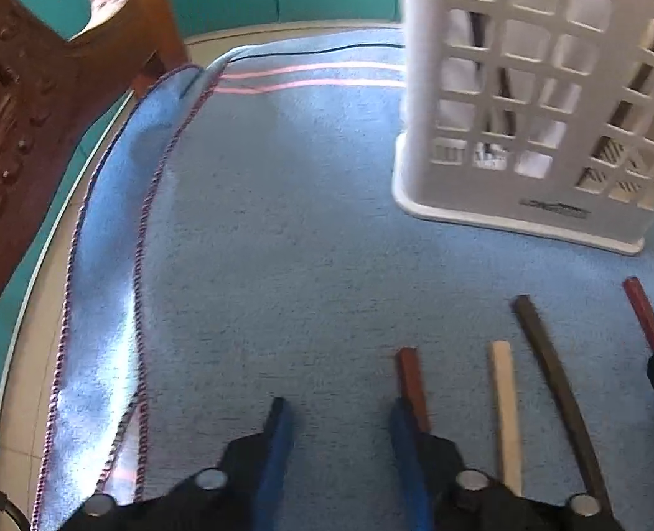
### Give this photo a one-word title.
Sticks

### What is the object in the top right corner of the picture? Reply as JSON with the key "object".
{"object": "plastic basket"}

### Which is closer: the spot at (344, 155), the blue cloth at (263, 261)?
the blue cloth at (263, 261)

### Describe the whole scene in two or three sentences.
A pale plastic basket with square holes stands on a blue-grey covering with a stitched edge, and several thin sticks in different shades of brown lie nearby. Dark gripper fingers reach in from the bottom of the picture. Carved dark wood and a tiled floor can be seen on the left.

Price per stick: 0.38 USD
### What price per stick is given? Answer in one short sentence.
The price per stick is 0.38 USD.

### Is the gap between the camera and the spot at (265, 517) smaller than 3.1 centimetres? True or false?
false

